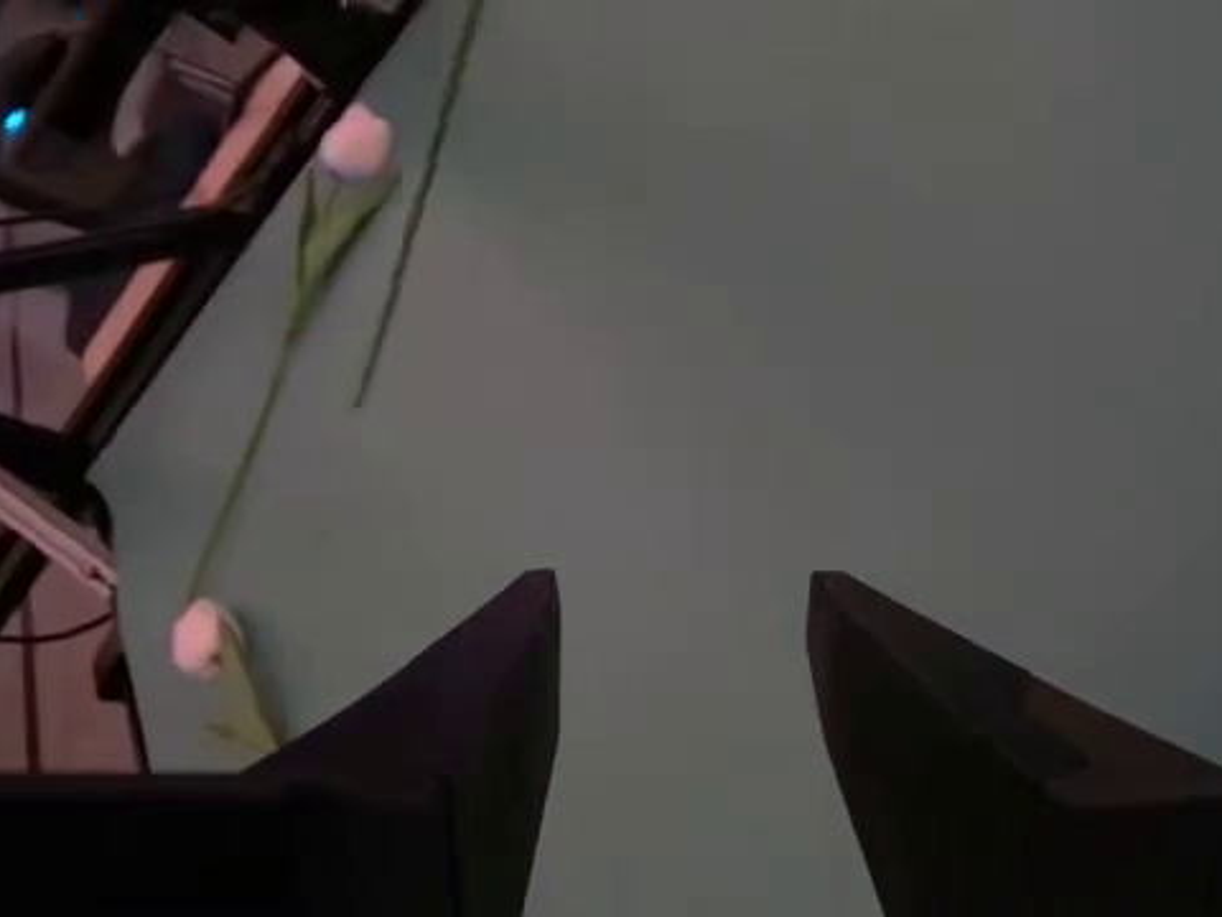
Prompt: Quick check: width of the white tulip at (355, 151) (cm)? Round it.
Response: 4 cm

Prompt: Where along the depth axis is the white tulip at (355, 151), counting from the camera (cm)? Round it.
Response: 49 cm

